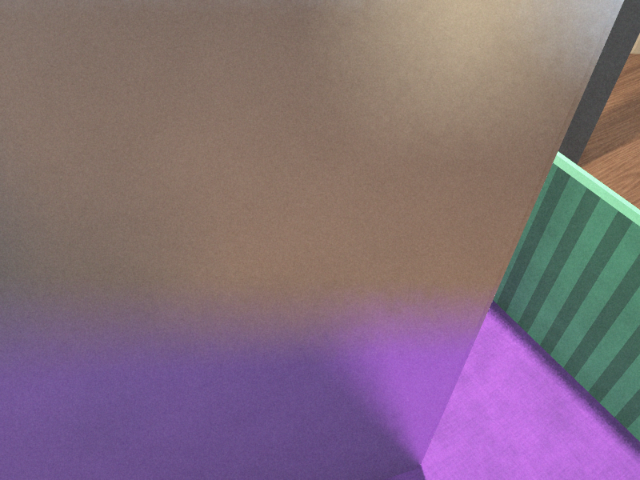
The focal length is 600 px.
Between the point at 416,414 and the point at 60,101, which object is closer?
the point at 60,101

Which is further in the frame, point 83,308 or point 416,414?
point 416,414

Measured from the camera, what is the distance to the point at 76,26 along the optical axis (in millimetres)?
200

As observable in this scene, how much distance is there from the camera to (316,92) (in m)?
0.250

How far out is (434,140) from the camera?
0.293 metres

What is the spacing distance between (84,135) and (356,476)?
0.478m

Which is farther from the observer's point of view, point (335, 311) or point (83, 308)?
point (335, 311)

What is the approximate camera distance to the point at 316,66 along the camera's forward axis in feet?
0.790

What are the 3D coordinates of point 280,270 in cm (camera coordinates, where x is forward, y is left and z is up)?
(32.7, 2.1, -1.7)

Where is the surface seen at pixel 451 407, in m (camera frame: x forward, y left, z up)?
(0.696, -0.152, -0.194)

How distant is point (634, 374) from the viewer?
649 mm

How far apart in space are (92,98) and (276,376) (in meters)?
0.242

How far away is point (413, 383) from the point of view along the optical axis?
486mm

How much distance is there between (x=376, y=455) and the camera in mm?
576

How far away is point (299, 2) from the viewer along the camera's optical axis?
0.718 ft

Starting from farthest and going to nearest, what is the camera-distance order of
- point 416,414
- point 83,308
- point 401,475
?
point 401,475
point 416,414
point 83,308

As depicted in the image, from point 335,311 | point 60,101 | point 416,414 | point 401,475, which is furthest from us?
point 401,475

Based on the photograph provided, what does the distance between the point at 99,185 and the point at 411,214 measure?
0.532 ft

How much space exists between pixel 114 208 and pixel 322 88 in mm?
102

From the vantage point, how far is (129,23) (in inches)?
8.05

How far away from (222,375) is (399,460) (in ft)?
0.975

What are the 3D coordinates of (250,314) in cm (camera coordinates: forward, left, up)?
(34.7, 4.0, -4.3)

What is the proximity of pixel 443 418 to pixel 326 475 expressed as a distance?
7.07 inches
